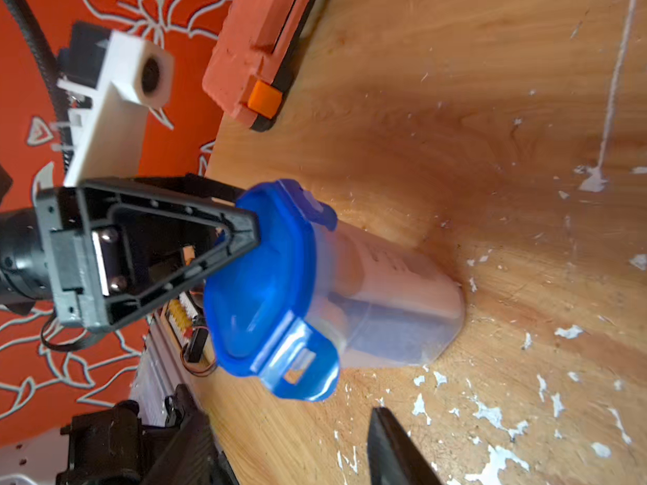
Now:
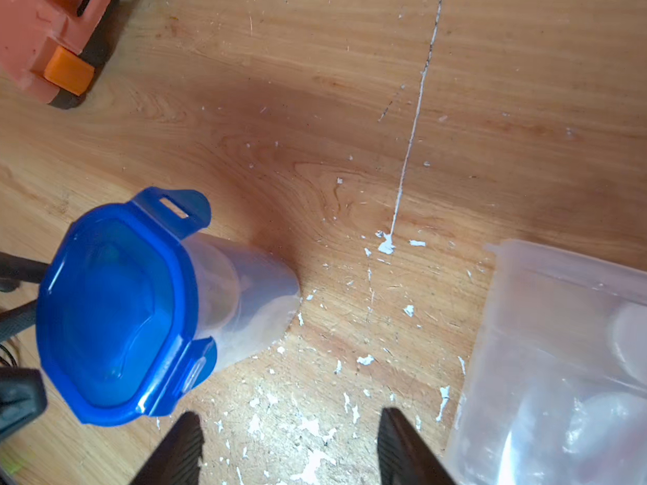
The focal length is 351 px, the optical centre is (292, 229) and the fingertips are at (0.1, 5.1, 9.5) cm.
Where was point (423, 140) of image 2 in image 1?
[645, 37]
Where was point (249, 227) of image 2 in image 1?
[410, 195]
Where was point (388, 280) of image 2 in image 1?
[600, 224]
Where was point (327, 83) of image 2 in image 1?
[497, 25]
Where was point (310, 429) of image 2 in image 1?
[490, 418]
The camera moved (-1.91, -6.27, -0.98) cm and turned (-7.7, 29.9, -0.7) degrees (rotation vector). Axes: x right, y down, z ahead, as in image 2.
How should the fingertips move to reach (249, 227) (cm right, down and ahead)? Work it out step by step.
In image 1: (410, 195)
Lens distortion: small
Corrected for the turn = (410, 195) rotated by (7.7, -29.9, 0.7) degrees = (223, 148)
Parallax in y = 148 − 227 = -79 px
Pixels from centre = 148 − 229 = -81 px
Depth = (focal length × move down − pixels from centre × move ahead) / parallax = (351 × (-6.27) − (-81) × (-0.98)) / (-79) = (-2200.77 − 79.38) / (-79) = -2280.15 / (-79) = 28.9 cm
Right of the camera = (x − centre x) × depth / focal length = (249 − 292) × 28.9 / 351 = -3.5 cm
Down from the camera = (y − centre y) × depth / focal length = (227 − 229) × 28.9 / 351 = -0.2 cm
Offset = (right, down, depth) − fingertips = (-3.5, -0.2, 28.9) − (0.1, 5.1, 9.5) = (-3.6, -5.3, 19.4) cm
Between the fingers? no
